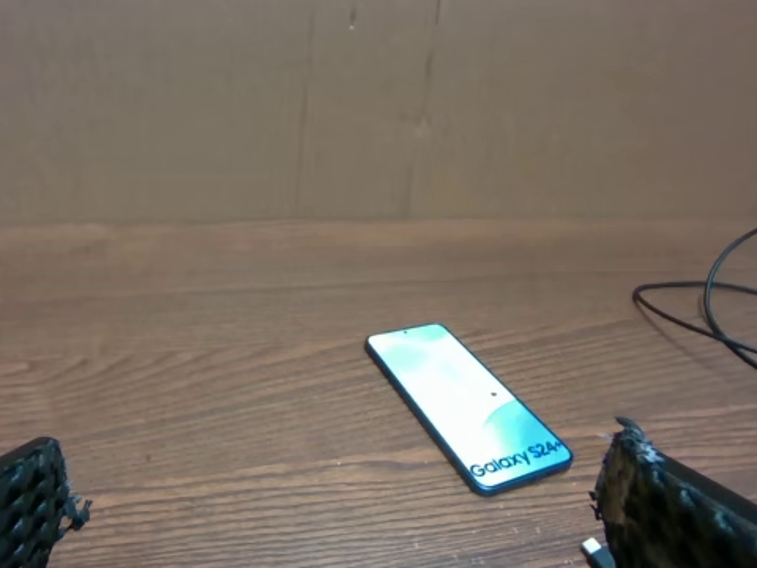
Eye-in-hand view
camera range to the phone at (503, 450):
32.2 centimeters
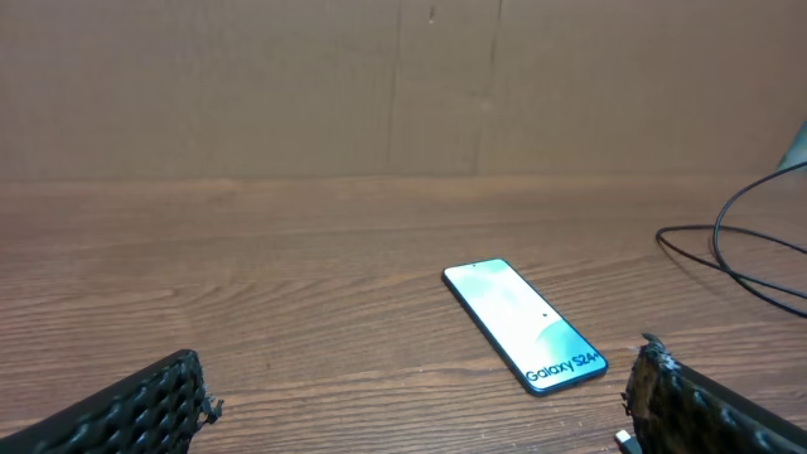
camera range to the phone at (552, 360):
32.1 centimeters
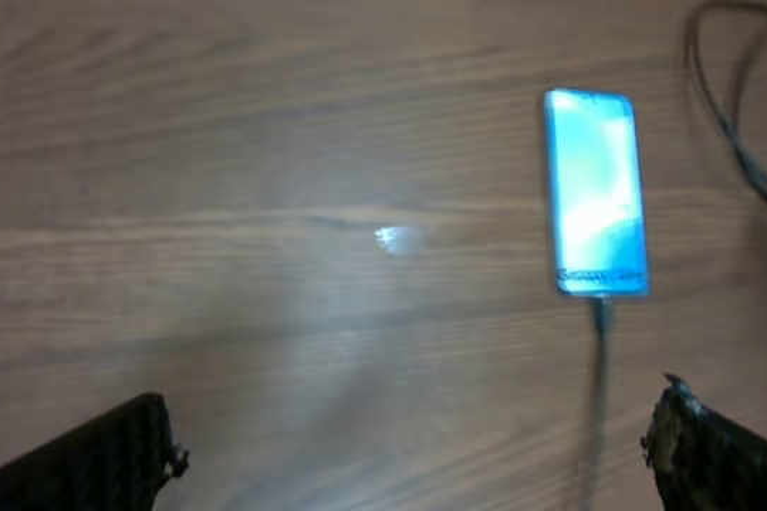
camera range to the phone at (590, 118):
35.6 centimeters
